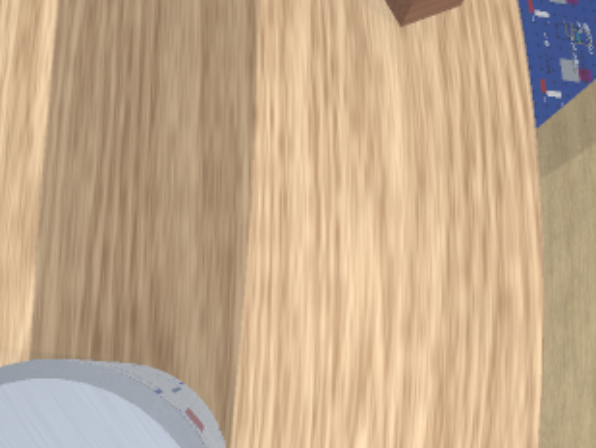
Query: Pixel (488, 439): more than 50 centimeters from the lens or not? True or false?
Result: False
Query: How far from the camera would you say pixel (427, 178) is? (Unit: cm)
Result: Looks like 26.2 centimeters.
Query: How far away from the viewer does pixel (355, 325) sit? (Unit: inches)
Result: Looks like 9.8 inches.
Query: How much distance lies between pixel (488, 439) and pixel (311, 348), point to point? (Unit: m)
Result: Just about 0.076 meters.
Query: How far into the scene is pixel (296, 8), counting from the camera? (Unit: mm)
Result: I'd say 272 millimeters.
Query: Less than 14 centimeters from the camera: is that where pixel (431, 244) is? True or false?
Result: False
